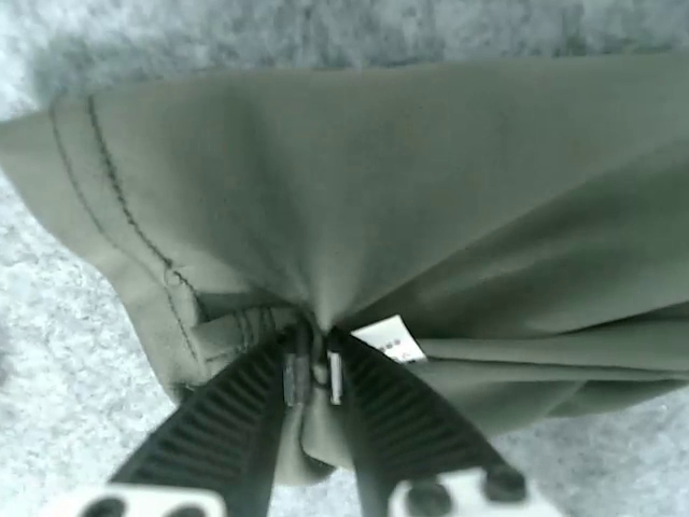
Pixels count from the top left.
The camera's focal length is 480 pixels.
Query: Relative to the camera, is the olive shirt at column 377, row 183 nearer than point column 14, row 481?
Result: Yes
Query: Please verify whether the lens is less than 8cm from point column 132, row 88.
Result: No
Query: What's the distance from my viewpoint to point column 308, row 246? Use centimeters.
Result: ~12.4cm
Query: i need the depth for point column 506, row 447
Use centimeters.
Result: ~18.3cm
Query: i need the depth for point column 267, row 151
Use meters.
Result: ~0.111m
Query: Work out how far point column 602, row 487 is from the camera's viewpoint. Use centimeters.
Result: ~20.3cm
